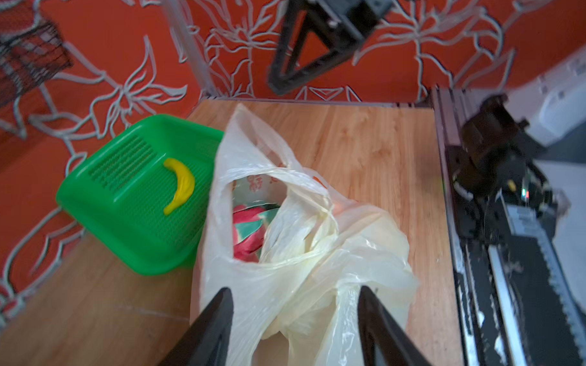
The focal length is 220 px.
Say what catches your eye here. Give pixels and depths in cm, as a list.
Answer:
- pink dragon fruit (247, 229): 28.0 cm

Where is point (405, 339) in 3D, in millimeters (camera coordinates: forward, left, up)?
(68, -34, -45)

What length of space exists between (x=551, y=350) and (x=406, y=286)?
210 millimetres

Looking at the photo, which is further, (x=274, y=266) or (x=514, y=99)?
(x=514, y=99)

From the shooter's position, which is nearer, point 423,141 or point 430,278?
point 430,278

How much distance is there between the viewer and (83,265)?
1.440ft

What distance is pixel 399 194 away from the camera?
41.4 centimetres

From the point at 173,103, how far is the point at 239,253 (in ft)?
2.000

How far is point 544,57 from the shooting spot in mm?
468

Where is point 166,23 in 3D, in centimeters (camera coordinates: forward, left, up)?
(62.1, 37.1, 44.0)

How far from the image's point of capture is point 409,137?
1.617ft

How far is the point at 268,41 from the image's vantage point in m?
0.616

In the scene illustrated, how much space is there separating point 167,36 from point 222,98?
21.8 centimetres

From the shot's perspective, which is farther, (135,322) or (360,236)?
(135,322)

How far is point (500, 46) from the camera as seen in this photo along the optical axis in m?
0.476

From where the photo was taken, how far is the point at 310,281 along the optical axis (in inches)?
8.01

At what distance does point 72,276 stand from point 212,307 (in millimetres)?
544

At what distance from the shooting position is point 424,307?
0.308 meters
